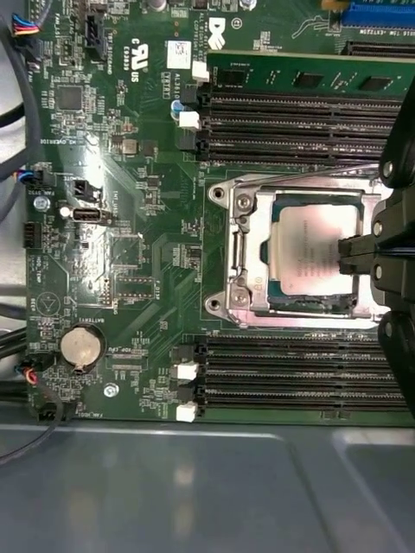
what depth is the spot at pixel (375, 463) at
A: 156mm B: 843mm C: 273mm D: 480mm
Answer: A
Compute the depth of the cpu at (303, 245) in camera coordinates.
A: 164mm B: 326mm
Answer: A
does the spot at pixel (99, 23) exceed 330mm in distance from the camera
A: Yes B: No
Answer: B
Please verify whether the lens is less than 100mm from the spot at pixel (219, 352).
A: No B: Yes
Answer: A
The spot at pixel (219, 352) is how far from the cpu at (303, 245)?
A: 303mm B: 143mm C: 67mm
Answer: C
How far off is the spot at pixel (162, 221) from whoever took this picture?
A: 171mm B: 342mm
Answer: A
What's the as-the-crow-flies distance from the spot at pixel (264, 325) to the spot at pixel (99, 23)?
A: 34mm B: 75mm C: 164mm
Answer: C
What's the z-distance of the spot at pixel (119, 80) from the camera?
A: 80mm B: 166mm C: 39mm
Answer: B
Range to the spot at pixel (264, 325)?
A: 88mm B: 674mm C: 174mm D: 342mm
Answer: C
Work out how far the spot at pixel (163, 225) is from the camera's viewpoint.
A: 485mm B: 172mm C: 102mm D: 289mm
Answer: B
